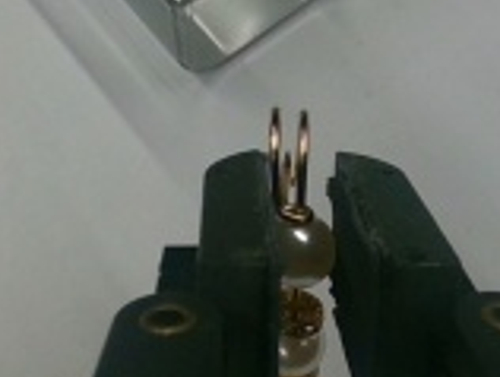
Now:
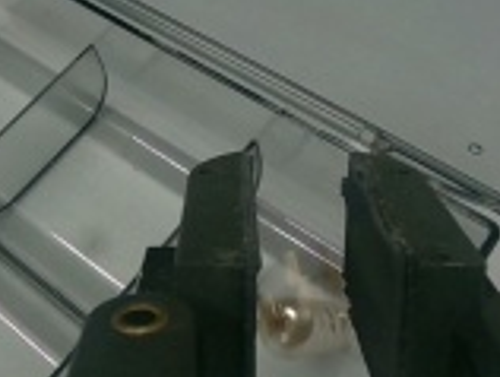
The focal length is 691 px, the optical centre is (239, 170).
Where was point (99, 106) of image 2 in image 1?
out of view
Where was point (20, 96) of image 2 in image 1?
out of view
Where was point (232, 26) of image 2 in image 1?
out of view
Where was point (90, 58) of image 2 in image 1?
out of view
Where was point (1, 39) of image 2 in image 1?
out of view
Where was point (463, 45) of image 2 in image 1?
out of view
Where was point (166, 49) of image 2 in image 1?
out of view
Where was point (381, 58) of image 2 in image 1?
out of view
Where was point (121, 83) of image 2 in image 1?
out of view
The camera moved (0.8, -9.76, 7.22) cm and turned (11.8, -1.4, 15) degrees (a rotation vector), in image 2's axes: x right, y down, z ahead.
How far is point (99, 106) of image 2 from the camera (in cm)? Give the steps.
In image 1: out of view, so can't triangulate
Estimated depth ≈ 21.0 cm
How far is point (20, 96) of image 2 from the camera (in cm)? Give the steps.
In image 1: out of view, so can't triangulate
Estimated depth ≈ 22.1 cm
